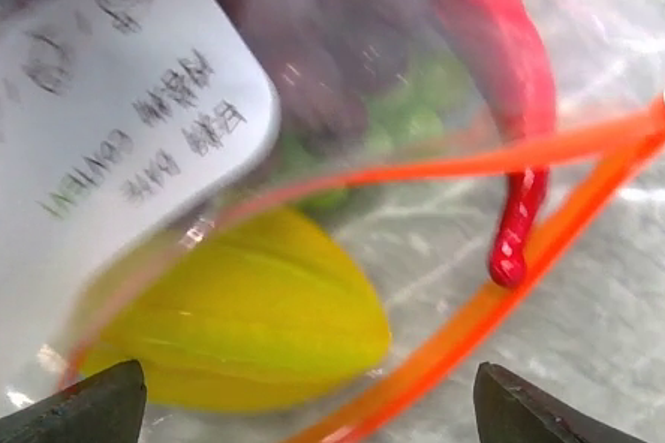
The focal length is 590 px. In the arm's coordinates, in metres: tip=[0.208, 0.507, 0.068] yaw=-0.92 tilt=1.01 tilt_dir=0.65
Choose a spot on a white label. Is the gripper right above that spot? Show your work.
White label: pixel (125, 105)
Where the gripper would land: (311, 378)
Offset right in the image ≈ -0.038 m
Offset up in the image ≈ 0.058 m
Image right, in the arm's axes = (cos(yaw), sin(yaw)) = (cos(-0.92), sin(-0.92)) = (0.606, -0.796)
Image up, in the arm's axes = (-sin(yaw), cos(yaw)) = (0.796, 0.606)
Move = offset right * image right + offset up * image up = -0.038 * (0.606, -0.796) + 0.058 * (0.796, 0.606) = (0.023, 0.065) m
Target = tip + move = (0.208, 0.507) + (0.023, 0.065) = (0.231, 0.572) m
Distance to move = sqrt(0.023^2 + 0.065^2) = 0.069 m
Lined up (within 0.02 m)? 0.069 >= 0.02, so no
